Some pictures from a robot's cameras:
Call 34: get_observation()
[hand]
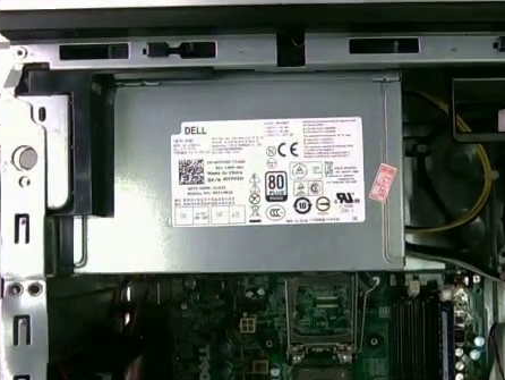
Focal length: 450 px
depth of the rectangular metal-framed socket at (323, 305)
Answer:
about 322 millimetres
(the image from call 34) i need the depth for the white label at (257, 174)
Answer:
about 181 millimetres
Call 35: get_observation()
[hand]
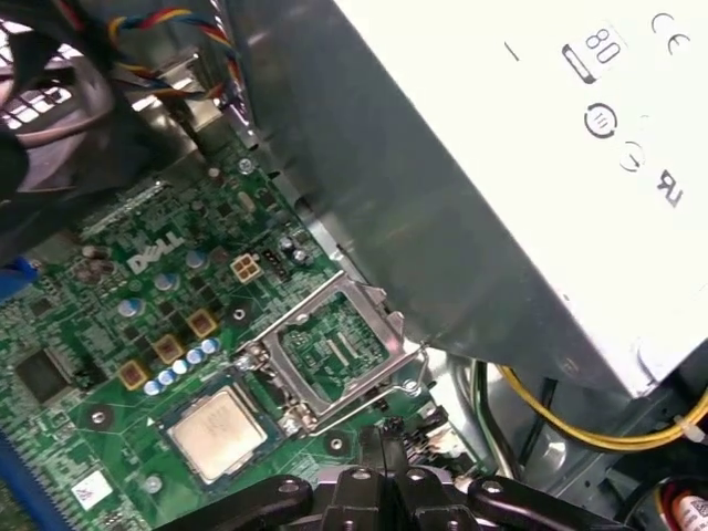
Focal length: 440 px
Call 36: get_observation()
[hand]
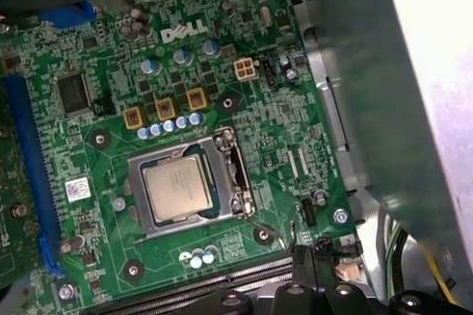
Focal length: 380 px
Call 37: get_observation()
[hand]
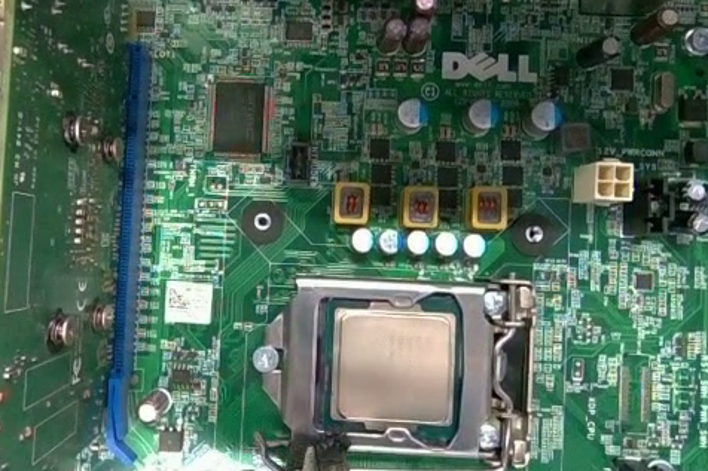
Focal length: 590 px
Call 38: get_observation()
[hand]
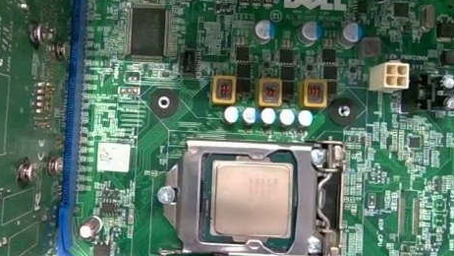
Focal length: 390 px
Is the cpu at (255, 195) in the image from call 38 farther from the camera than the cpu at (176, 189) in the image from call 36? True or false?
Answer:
false
